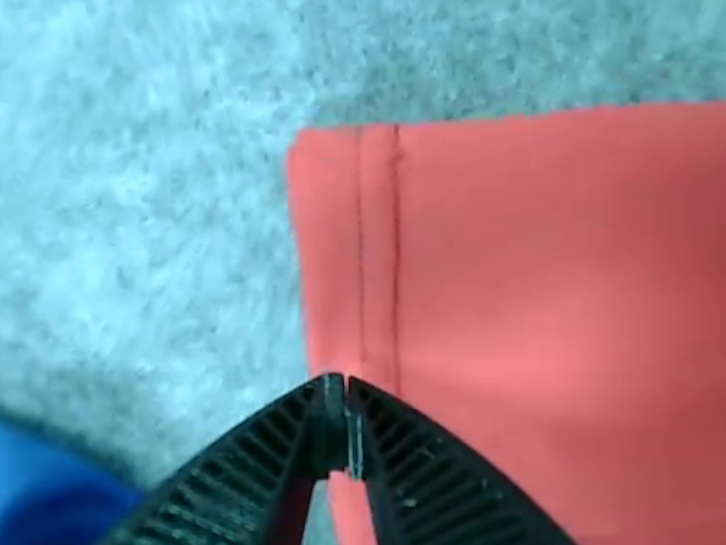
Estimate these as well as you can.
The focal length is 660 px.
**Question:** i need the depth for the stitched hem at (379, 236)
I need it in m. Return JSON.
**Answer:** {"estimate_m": 0.124}

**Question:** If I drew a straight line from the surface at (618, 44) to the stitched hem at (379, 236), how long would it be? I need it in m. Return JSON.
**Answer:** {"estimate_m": 0.053}

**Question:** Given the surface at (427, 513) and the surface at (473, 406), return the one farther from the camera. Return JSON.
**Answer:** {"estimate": "surface at (473, 406)"}

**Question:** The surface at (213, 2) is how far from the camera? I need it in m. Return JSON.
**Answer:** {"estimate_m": 0.113}

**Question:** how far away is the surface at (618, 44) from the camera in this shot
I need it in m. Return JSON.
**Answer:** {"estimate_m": 0.114}

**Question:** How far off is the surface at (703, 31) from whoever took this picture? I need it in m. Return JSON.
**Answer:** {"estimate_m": 0.113}

